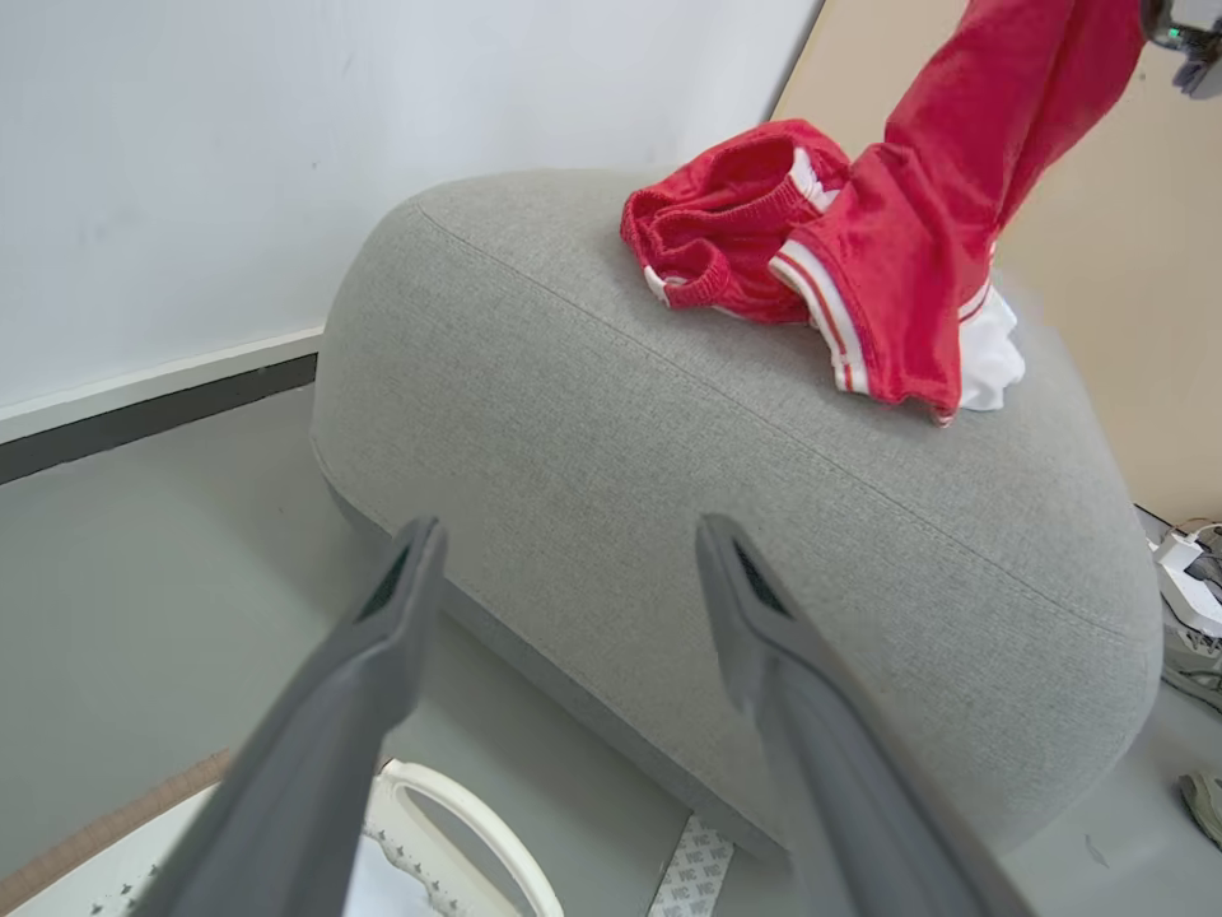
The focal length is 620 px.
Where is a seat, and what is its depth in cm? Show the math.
Position in the image: (632, 434)
Endpoints: (318, 359), (1160, 672)
Apparent span = √((1160 − 318)² + (672 − 359)²) = 898 px
True span ≈ 53.5 cm
Distance from the camera = focal length × true span / apparent span = 620 × 53.5 / 898 = 36.9 cm
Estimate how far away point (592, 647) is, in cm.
40.1
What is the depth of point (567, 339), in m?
0.357
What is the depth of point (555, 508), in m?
0.374
